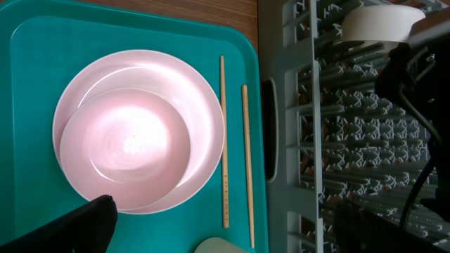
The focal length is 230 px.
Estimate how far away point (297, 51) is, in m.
0.296
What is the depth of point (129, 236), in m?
0.262
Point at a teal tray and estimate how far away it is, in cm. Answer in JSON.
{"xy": [60, 34], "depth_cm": 24.2}
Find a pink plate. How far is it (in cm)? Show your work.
Location: (125, 151)
Edges: (65, 128), (186, 168)
Span in pixels = sqrt((186 - 65)^2 + (168 - 128)^2) = 127 px
Actual span: about 13.2 cm
Distance = focal length * actual span / span in pixels = 230 * 13.2 / 127 = 23.9 cm
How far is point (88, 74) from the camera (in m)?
0.238
